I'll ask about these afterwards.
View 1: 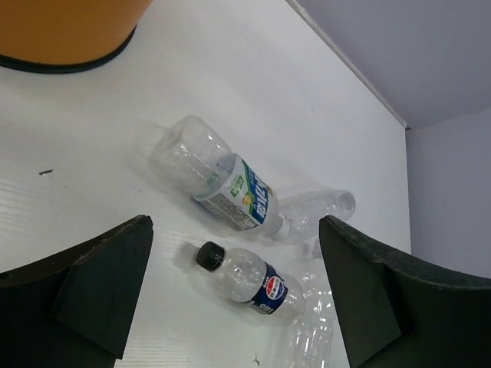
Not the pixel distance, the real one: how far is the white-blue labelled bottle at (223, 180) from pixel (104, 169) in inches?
4.6 inches
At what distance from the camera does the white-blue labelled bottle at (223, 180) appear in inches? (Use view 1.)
12.4 inches
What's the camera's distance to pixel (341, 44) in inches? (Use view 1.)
27.9 inches
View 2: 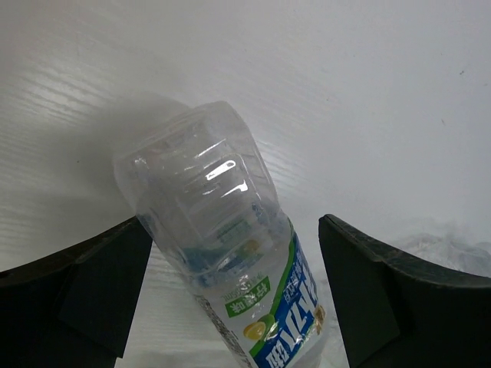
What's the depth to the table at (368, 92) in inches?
9.4 inches
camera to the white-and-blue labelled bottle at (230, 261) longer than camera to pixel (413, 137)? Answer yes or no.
no
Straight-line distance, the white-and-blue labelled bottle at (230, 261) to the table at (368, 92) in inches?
7.1 inches
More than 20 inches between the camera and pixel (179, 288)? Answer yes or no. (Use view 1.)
no
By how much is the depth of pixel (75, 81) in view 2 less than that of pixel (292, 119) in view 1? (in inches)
14.7 inches
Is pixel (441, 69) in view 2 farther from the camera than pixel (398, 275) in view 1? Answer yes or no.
yes
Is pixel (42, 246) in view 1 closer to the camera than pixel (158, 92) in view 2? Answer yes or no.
no
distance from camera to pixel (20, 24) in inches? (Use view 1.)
8.3 inches
